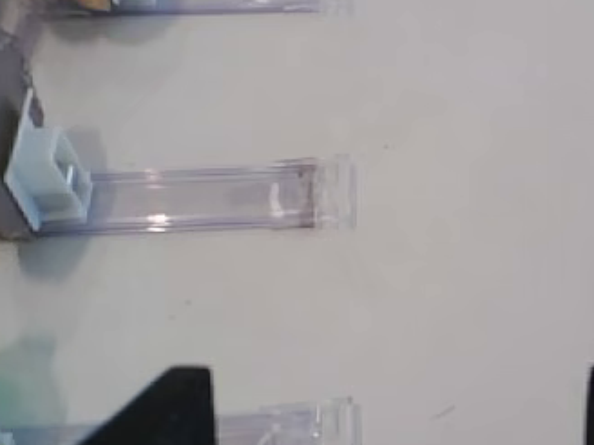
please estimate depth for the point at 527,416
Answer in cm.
It's 31.5cm away.
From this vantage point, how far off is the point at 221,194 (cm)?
38.9cm or so.
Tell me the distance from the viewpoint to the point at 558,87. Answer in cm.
42.2cm.
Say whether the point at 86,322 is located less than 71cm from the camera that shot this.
yes
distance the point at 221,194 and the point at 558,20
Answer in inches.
Straight line: 8.0in.
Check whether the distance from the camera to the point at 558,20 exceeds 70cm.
no
